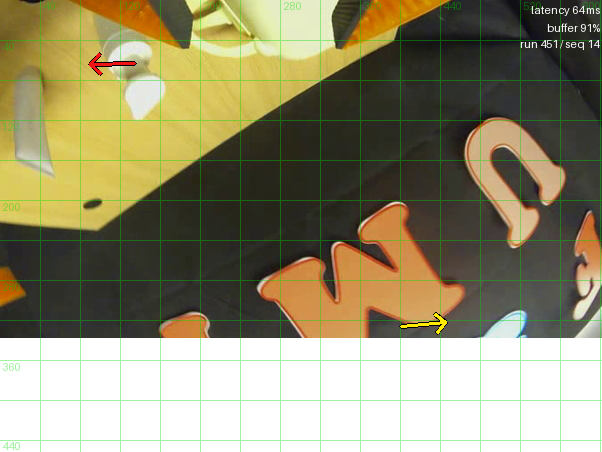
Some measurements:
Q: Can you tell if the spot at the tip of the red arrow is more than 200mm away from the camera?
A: Yep.
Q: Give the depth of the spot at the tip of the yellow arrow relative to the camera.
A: About 522mm.
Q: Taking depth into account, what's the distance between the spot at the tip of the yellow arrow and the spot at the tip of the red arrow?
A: About 905mm.
